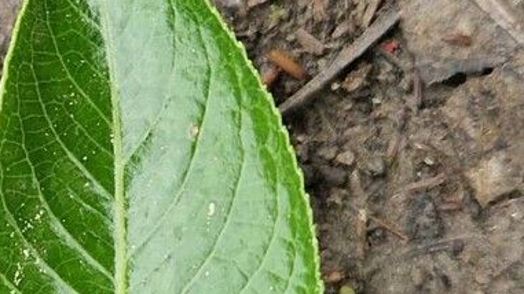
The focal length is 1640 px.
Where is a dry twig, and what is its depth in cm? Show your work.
Pixel: (343, 61)
Opposite edges: (282, 113), (398, 11)
Apparent size = sqrt((398 - 282)^2 + (113 - 11)^2) = 154 px
Real size: about 1.6 cm
Distance = focal length * real size / apparent size = 1640 * 1.6 / 154 = 17.0 cm
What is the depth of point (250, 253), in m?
0.139
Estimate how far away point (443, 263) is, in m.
0.165
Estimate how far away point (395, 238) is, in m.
0.168
